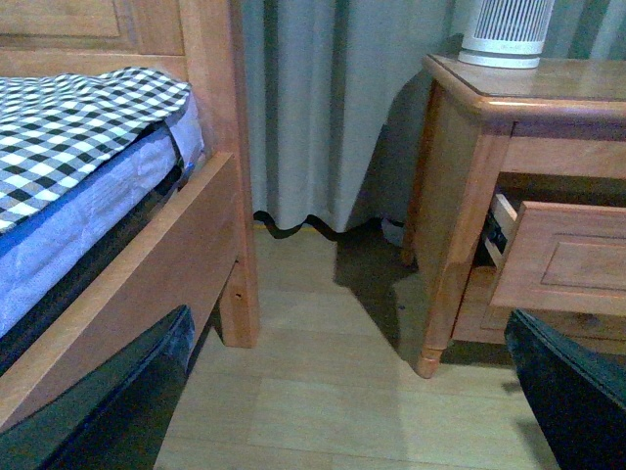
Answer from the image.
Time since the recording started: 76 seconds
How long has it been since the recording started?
It has been 76 seconds since the recording started.
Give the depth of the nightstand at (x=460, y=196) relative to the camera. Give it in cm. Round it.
50
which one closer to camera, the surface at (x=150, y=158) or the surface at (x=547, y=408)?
surface at (x=547, y=408)
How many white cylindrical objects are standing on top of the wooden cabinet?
Just one.
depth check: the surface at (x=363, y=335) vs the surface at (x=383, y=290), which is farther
surface at (x=383, y=290)
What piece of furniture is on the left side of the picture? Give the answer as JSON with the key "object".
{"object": "bed"}
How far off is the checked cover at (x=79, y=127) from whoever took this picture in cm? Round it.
32
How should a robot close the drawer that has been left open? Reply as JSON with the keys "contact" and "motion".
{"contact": "the middle of the drawer's front face", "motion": "push gently and straight in until it sits flush"}
